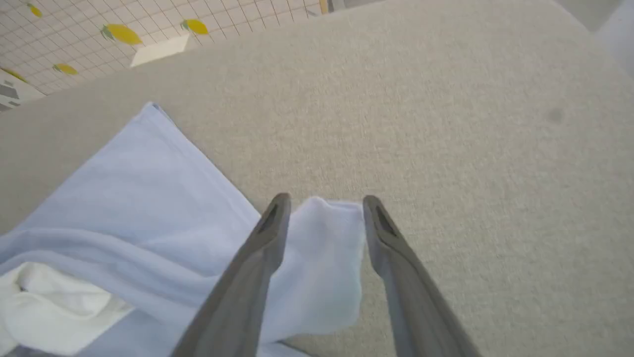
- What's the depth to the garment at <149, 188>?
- The scene depth at the garment at <149, 188> is 9.9 inches.
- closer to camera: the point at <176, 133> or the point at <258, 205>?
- Checking the point at <176, 133> against the point at <258, 205>, the one with less depth is the point at <258, 205>.
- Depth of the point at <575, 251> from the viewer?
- The estimated depth of the point at <575, 251> from the camera is 6.5 inches.
